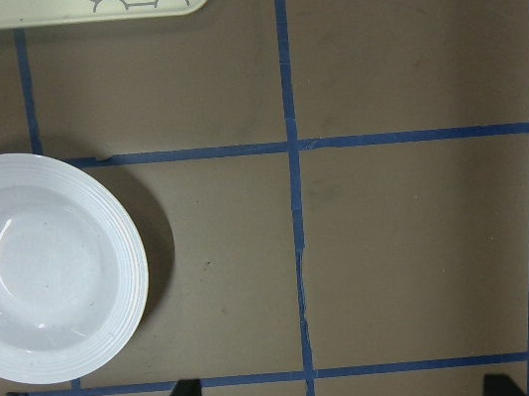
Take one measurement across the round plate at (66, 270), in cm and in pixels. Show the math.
True size ≈ 21.1 cm
Edge pixels: (66, 164), (66, 379)
Size in the image = 379 - 164 = 215 px
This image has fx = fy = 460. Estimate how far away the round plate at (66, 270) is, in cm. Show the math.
Depth = focal length · true size / size in the image = 460 · 21.1 / 215 = 45.1 cm
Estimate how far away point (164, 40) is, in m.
0.43
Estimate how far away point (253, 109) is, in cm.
44.0
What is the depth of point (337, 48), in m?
0.43
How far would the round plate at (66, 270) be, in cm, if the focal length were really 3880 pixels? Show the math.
Depth = focal length · true size / size in the image = 3880 · 21.1 / 215 = 380.8 cm
